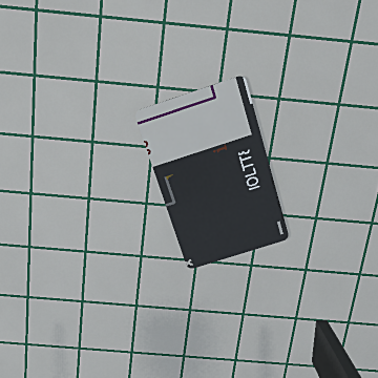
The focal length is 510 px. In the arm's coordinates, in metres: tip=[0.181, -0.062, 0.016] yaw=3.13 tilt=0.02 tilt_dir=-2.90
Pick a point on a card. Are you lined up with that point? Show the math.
Card: pixel (213, 172)
Where the gripper would land: (150, 221)
Error right in the picture ≈ 0.031 m
Error up in the picture ≈ 0.025 m
Picture right, in the arm's axes = (cos(yaw), sin(yaw)) = (cos(3.13), sin(3.13)) = (-1.000, 0.012)
Picture up, in the arm's axes = (-sin(yaw), cos(yaw)) = (-0.012, -1.000)
Move = error right × picture right + error up × picture up = 0.031 × (-1.000, 0.012) + 0.025 × (-0.012, -1.000) = (-0.031, -0.025) m
Target = tip + move = (0.181, -0.062) + (-0.031, -0.025) = (0.150, -0.087) m
Length of the move = √((-0.031)² + (-0.025)²) = 0.040 m
Lined up (within 0.02 m)? 0.040 ≥ 0.02, so no
